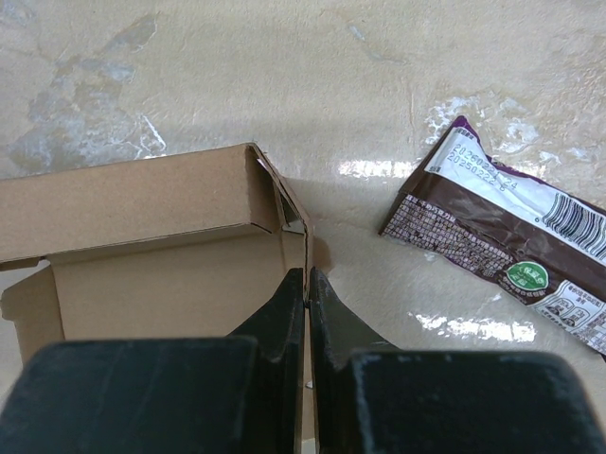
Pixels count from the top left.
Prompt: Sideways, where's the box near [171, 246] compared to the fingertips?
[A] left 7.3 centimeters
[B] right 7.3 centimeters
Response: [A]

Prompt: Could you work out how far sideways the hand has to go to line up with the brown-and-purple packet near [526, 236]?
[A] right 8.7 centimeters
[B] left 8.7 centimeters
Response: [A]

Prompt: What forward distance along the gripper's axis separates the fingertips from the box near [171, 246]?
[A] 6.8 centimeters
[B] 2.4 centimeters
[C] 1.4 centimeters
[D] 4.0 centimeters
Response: [D]

